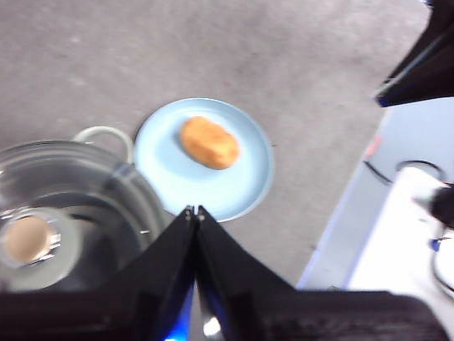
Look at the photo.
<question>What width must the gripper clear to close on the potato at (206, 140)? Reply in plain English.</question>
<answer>Roughly 2.4 in.</answer>
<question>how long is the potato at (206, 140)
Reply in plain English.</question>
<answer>3.6 in.</answer>
